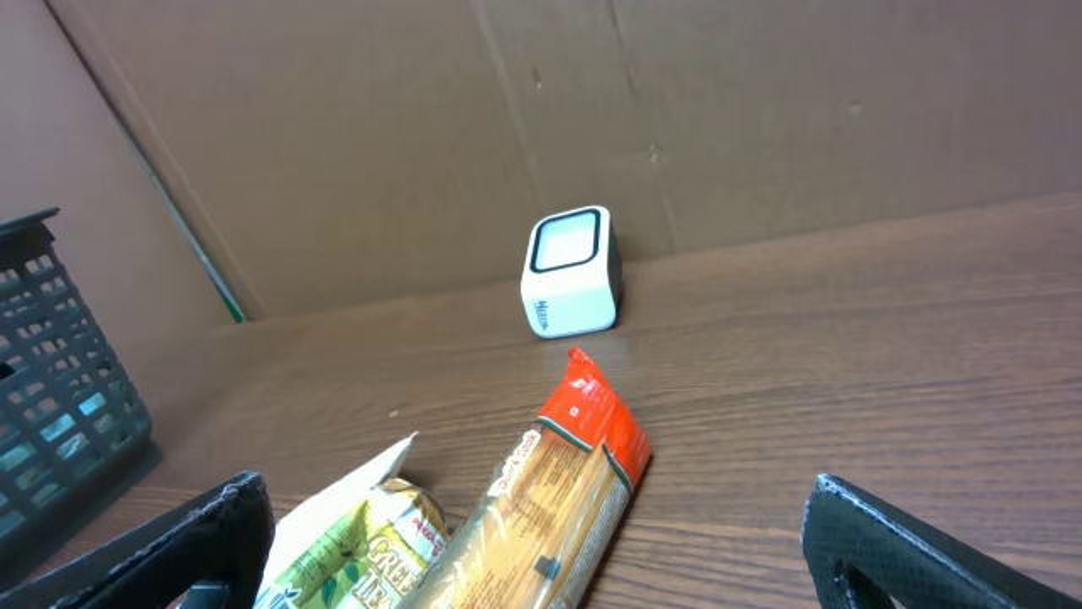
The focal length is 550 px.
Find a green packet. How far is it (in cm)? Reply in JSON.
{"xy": [362, 560], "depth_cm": 31.2}
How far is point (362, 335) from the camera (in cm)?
74.4
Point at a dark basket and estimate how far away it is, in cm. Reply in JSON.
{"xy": [73, 411], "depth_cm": 52.4}
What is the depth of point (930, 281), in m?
0.426
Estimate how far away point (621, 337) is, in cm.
51.0
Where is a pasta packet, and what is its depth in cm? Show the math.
Pixel: (524, 552)
Opposite edges: (493, 479), (602, 553)
Size in pixels = sqrt((602 - 493)^2 + (553 - 479)^2) = 132 px
True size: about 7.0 cm
Depth = focal length * true size / size in pixels = 550 * 7.0 / 132 = 29.2 cm
